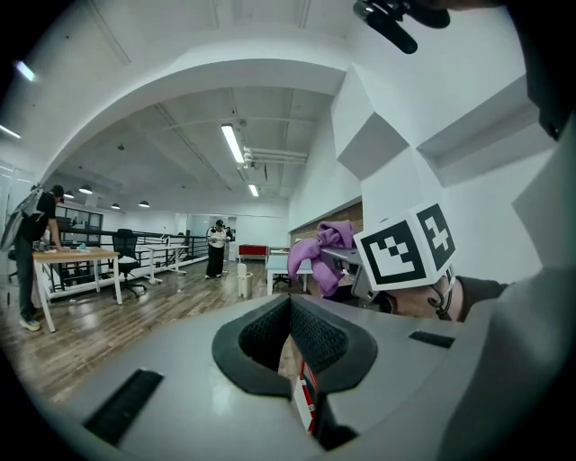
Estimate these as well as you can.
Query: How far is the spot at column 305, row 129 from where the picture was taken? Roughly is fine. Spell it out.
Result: Two hundred twenty-two centimetres.
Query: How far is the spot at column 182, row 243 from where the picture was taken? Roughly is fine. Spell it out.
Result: Four hundred fifteen centimetres.
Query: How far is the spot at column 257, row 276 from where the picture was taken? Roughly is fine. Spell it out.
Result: Three hundred fifty-six centimetres.
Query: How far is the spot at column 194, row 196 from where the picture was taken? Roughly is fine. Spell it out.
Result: Four hundred seventy-seven centimetres.
